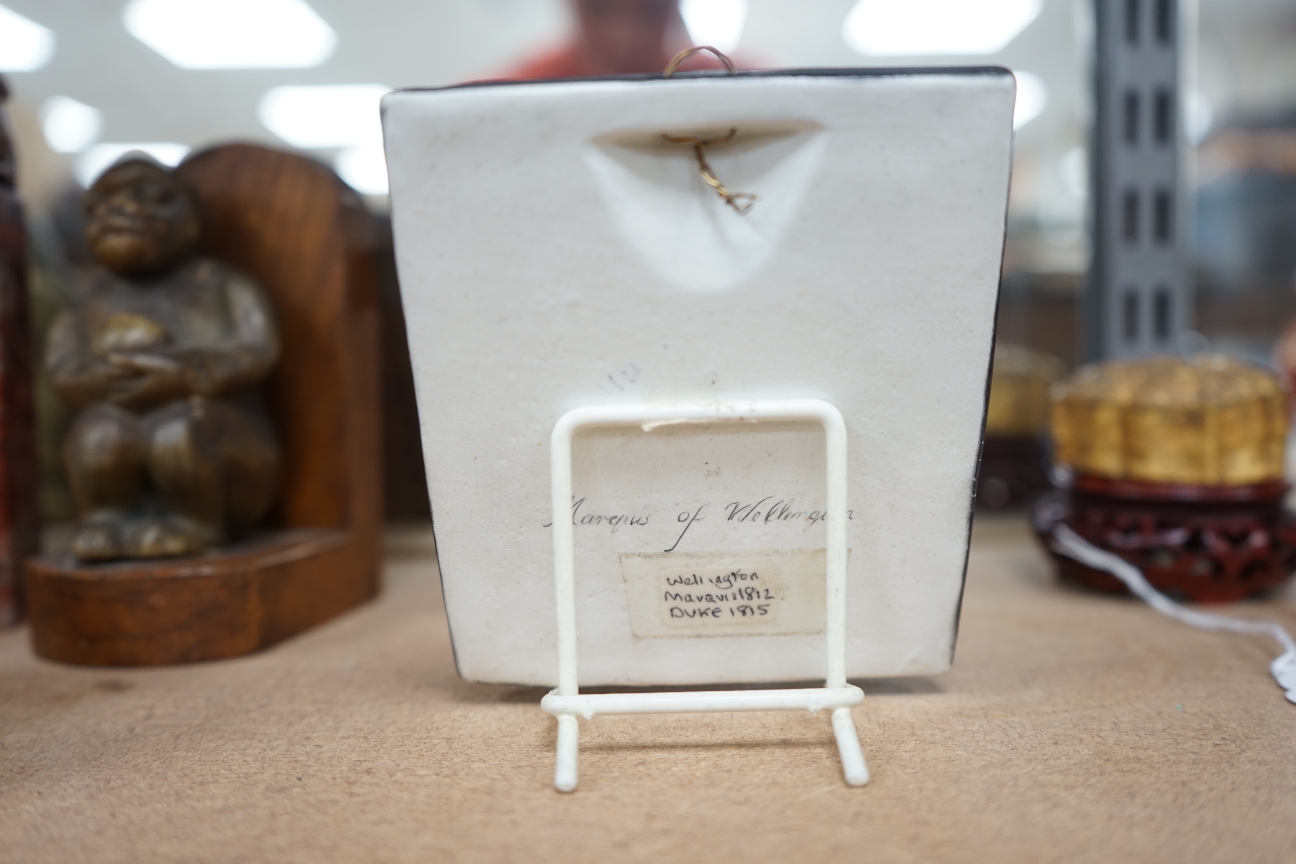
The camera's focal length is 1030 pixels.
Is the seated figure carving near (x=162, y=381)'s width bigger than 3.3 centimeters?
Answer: yes
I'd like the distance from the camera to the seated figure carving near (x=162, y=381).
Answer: approx. 28.8 centimeters
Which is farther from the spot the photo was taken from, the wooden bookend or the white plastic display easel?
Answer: the wooden bookend
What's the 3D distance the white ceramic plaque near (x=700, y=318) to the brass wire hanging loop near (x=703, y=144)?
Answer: approx. 3.4 centimeters
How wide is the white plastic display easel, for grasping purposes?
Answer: approx. 6.2 centimeters
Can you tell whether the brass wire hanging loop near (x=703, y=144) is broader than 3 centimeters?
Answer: no
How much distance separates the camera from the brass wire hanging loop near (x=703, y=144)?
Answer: approx. 20.5 centimeters
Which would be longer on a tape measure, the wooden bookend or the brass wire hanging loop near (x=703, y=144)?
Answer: the wooden bookend
